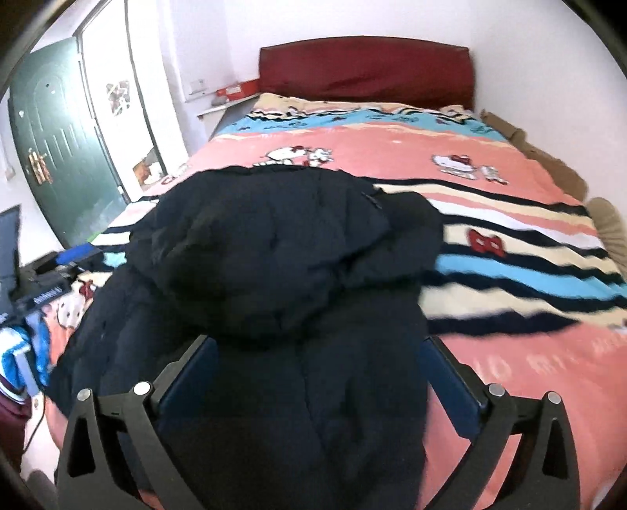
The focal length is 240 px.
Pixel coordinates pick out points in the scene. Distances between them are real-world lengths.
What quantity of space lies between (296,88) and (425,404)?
175.8cm

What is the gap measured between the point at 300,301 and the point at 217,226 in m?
0.11

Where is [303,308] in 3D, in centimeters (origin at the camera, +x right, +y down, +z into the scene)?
(-1.5, 3.9, 22.9)

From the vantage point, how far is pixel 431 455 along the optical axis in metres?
0.14

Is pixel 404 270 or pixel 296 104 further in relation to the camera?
pixel 296 104

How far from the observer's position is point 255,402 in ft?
0.52

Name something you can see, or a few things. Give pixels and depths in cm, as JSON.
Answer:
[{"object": "dark padded jacket", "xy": [274, 251], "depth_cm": 21.7}, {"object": "cartoon-print bedspread", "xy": [510, 365], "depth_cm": 18.4}]

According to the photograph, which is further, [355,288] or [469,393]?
[355,288]

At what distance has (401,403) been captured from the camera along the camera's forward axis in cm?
15.1

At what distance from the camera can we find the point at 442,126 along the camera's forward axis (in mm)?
891

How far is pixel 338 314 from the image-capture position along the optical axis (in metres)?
0.23

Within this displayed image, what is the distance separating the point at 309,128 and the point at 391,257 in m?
0.95

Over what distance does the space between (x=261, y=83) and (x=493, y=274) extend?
1794 millimetres

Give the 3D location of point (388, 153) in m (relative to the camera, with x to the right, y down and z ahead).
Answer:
(0.222, -0.361, 0.681)

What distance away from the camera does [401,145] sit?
740mm

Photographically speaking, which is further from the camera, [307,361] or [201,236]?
[201,236]

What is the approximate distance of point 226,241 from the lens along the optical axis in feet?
0.69

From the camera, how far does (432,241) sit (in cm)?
26.3
